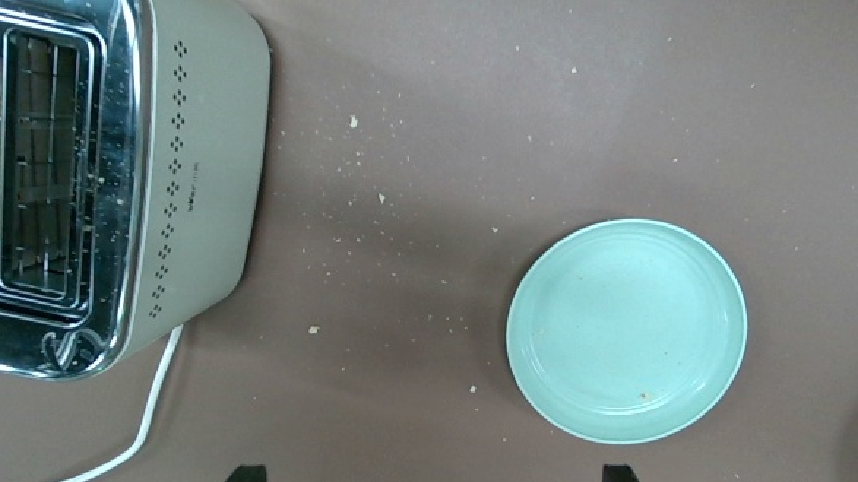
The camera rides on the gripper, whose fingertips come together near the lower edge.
how far is the toaster away from the gripper tips
Report lengths in centimetres.
25.0cm
how far ahead of the gripper tips is the blue plate located at [629, 316] along its axis
Report lengths in centimetres.
32.0cm
In this wrist-cam shot, is the blue plate located at [629, 316] on the left or the right side of the fingers?
right
